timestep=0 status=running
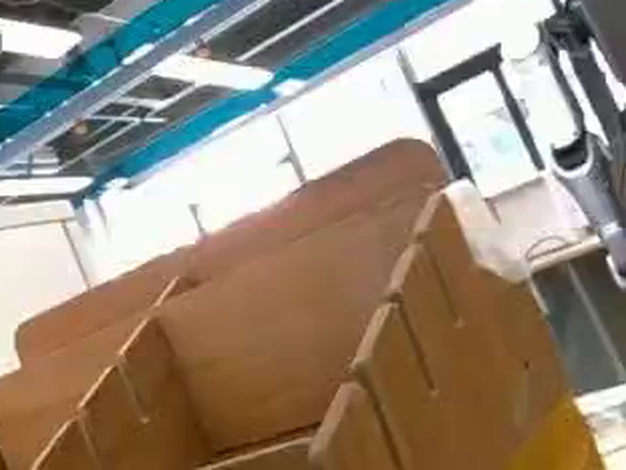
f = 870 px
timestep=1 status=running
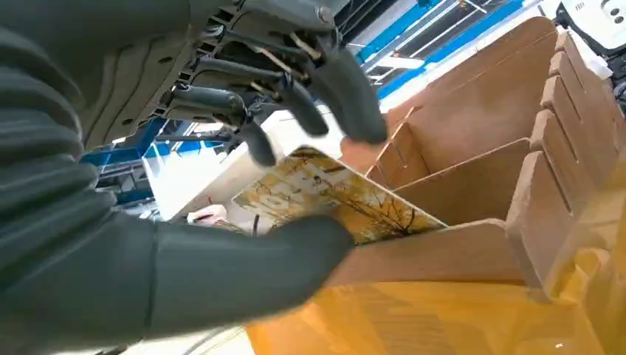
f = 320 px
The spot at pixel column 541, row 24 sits 18.4 centimetres from the camera.
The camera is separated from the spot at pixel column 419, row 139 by 23.8 centimetres.
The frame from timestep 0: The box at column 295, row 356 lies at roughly 27.0 centimetres from the camera.
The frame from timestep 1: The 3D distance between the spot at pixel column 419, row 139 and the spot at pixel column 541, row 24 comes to 9.8 centimetres.
